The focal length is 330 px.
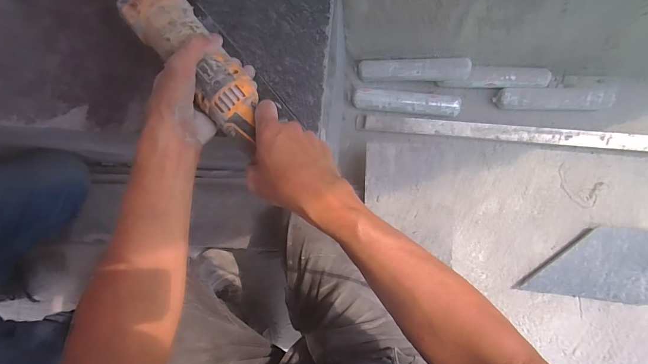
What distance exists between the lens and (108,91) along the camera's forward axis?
474 millimetres

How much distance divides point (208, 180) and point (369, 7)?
543 mm

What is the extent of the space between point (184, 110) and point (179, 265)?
163mm

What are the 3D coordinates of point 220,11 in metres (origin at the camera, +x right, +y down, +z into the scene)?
(-0.146, -0.241, 0.476)

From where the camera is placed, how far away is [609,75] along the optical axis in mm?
788

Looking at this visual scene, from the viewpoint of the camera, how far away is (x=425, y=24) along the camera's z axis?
2.217ft

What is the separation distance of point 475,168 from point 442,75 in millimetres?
247

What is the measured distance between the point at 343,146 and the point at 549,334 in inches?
27.14

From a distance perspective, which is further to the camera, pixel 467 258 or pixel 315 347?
pixel 467 258

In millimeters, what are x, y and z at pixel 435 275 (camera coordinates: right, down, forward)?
(102, 85, 294)

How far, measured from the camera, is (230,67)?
38.8 centimetres

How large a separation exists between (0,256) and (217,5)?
65.0 centimetres

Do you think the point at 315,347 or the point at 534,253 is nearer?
the point at 315,347

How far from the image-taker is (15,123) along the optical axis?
0.487m

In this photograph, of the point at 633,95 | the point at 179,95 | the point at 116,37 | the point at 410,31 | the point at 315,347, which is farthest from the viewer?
the point at 633,95

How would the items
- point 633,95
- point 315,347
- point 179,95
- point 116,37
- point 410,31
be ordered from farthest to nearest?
1. point 633,95
2. point 410,31
3. point 116,37
4. point 315,347
5. point 179,95

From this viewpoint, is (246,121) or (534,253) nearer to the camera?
(246,121)

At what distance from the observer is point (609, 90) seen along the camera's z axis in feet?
2.525

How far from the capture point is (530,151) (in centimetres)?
81.2

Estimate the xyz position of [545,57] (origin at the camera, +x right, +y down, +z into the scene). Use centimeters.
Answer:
(52.0, -29.2, 76.0)

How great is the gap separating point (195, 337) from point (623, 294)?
95.2 cm

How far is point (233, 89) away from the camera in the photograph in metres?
0.377

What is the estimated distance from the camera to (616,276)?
758 mm
